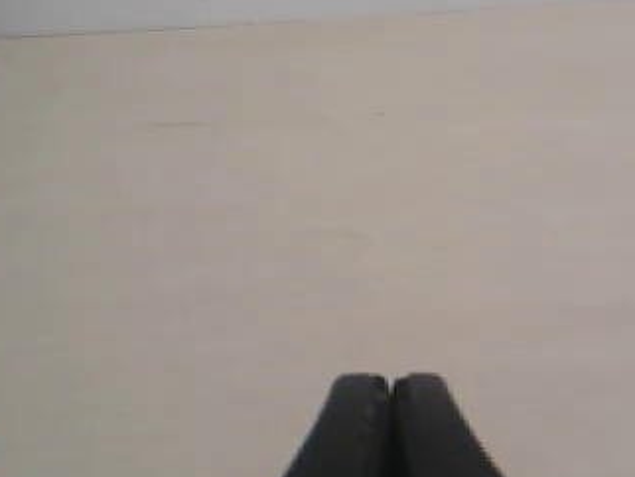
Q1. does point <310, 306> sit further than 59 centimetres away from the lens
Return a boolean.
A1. False

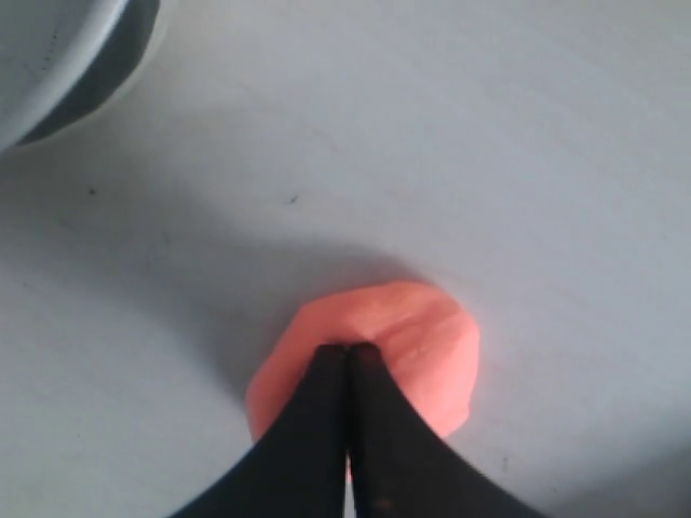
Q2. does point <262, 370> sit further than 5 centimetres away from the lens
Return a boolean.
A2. True

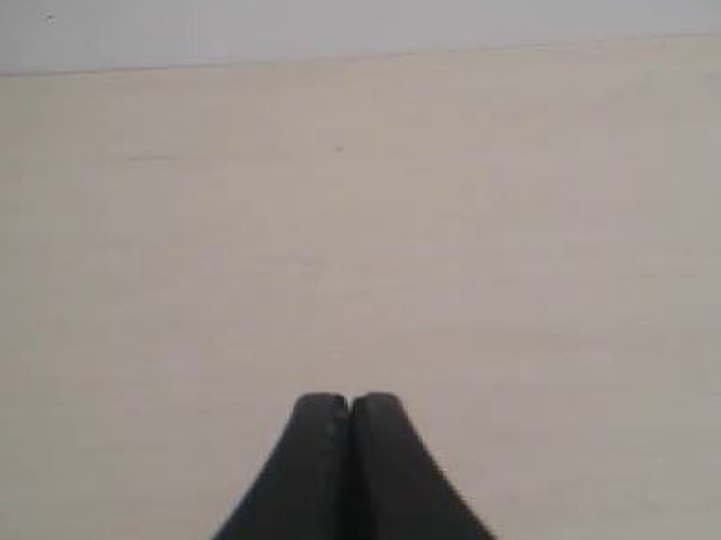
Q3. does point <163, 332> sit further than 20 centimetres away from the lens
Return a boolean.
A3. True

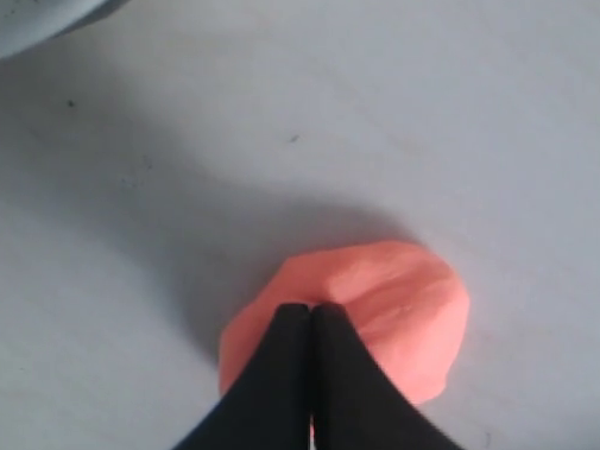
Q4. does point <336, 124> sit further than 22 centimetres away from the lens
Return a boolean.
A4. False

